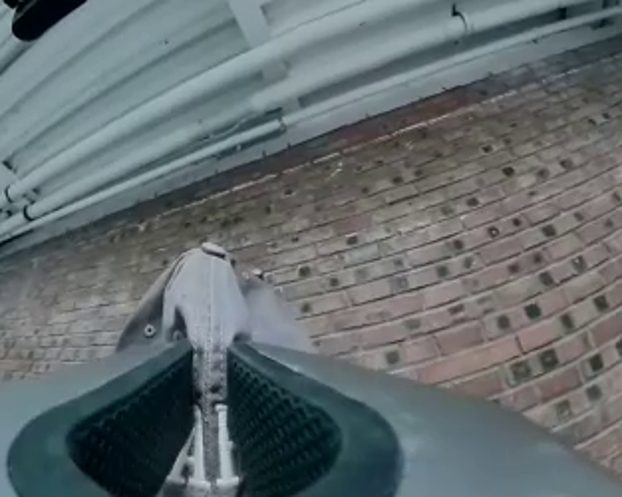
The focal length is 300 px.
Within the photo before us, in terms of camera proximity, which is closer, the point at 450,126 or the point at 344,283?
the point at 344,283

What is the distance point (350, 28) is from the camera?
90.8 centimetres

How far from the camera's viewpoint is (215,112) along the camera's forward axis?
42.96 inches

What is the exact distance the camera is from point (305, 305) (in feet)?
2.913

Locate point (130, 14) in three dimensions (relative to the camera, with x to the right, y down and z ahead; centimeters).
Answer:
(-73.2, -102.9, 88.9)

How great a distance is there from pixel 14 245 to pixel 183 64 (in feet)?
6.284

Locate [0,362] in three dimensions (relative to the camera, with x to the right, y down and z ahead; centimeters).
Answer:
(-146.0, 69.0, 97.1)

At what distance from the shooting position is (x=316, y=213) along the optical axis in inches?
41.56

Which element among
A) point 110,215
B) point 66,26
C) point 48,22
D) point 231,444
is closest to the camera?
point 231,444

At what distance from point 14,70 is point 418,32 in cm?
196.2

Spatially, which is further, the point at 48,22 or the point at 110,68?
the point at 110,68

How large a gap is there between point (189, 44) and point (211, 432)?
149.1cm

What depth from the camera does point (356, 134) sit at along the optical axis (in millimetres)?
1226

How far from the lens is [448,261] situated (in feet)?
2.806

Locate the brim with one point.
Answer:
(203, 327)

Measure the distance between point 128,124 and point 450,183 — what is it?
1.212 m

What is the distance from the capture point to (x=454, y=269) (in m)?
0.841

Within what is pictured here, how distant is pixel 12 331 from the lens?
1073 mm
